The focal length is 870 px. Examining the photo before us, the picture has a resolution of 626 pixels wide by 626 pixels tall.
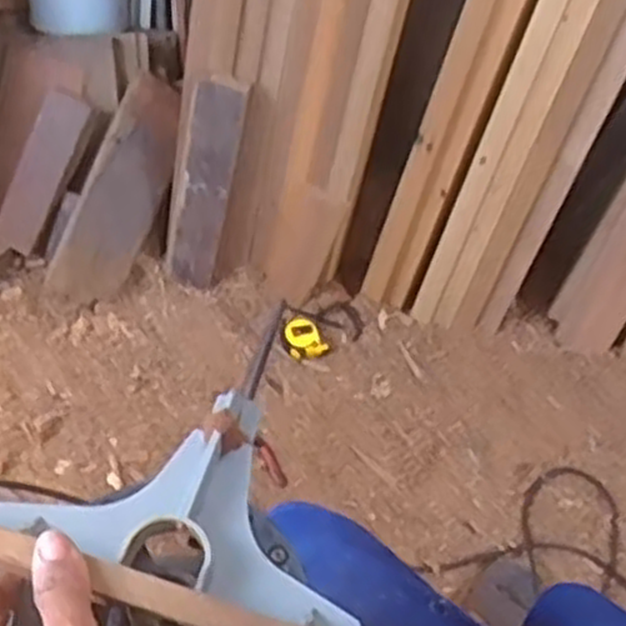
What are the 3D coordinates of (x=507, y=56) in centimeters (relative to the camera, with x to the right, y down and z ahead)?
(26.2, -34.2, 122.5)

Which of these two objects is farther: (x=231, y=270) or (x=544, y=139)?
(x=231, y=270)

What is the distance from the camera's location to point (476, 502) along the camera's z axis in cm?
134.4

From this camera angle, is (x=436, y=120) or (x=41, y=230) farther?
(x=41, y=230)

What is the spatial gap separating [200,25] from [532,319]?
0.716m

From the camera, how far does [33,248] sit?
1482 mm

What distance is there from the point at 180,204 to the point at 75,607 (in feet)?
3.540

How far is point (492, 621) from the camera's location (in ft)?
4.073

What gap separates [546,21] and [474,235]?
1.129ft

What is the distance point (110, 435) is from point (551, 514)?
0.700 m

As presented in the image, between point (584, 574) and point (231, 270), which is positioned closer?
point (584, 574)

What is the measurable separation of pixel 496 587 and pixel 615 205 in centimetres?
61.9

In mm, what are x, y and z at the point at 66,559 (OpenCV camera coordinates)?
(-120, 120, 411)

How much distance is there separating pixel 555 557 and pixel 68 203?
0.973 meters

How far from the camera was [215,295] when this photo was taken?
1.517 m

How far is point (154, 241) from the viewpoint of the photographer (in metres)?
1.494

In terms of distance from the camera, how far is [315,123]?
133.5cm

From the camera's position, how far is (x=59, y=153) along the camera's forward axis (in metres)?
1.457

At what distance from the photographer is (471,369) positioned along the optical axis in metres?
1.471

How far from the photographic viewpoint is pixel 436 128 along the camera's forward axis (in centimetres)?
134.0

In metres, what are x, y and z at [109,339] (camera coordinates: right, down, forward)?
(-0.338, 0.044, 1.432)
